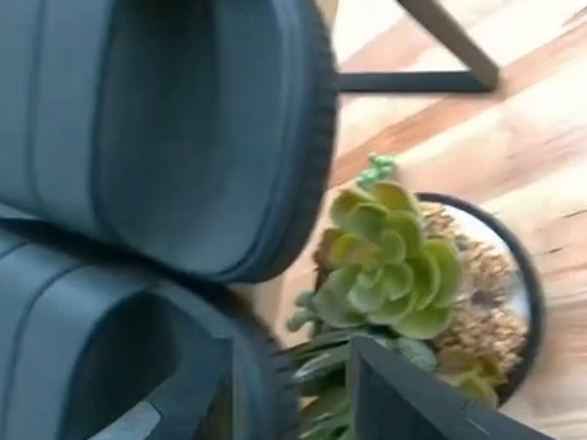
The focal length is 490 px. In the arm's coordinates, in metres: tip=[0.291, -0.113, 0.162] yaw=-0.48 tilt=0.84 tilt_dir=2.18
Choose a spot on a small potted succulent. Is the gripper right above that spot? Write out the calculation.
Small potted succulent: at (427, 277)
Going straight down, the gripper lands at: (487, 322)
Gap right in the picture ≈ -0.017 m
Gap up in the picture ≈ 0.017 m
Picture right, in the arm's axes = (cos(yaw), sin(yaw)) = (cos(-0.48), sin(-0.48)) = (0.887, -0.462)
Picture up, in the arm's axes = (-sin(yaw), cos(yaw)) = (0.462, 0.887)
Move = gap right × picture right + gap up × picture up = -0.017 × (0.887, -0.462) + 0.017 × (0.462, 0.887) = (-0.007, 0.023) m
New position = tip + move = (0.291, -0.113) + (-0.007, 0.023) = (0.284, -0.090) m
Length of the move = √((-0.007)² + 0.023²) = 0.024 m
Lined up (within 0.02 m)? 0.024 ≥ 0.02, so no
